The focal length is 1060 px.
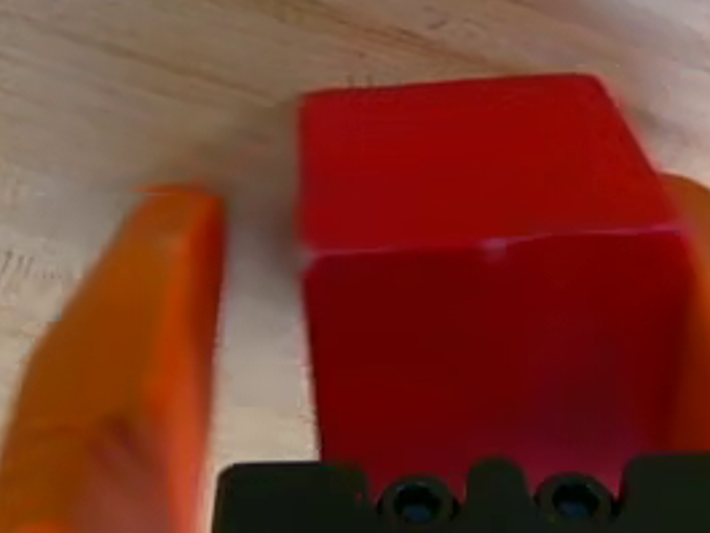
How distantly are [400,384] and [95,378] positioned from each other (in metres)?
0.033

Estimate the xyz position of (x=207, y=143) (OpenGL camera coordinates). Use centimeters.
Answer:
(-2.0, 1.7, -14.3)

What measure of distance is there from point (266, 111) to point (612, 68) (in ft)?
0.153

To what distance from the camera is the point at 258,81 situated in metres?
0.138

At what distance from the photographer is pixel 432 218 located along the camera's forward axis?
113 mm

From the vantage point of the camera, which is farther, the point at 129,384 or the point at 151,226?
the point at 151,226

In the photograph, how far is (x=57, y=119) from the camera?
0.139m

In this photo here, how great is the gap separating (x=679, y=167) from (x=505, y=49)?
0.105 feet

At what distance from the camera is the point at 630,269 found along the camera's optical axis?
0.111 meters

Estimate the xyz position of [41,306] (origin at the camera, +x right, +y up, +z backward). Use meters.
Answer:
(-0.046, -0.006, -0.156)

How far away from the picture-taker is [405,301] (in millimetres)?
112

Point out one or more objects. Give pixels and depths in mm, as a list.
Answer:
- red cube (494, 261): 110 mm

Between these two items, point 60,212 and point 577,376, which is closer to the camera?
point 577,376

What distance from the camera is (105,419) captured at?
0.337ft

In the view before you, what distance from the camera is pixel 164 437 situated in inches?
4.17

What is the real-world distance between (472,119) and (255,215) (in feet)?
0.115

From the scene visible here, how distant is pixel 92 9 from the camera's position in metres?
0.131
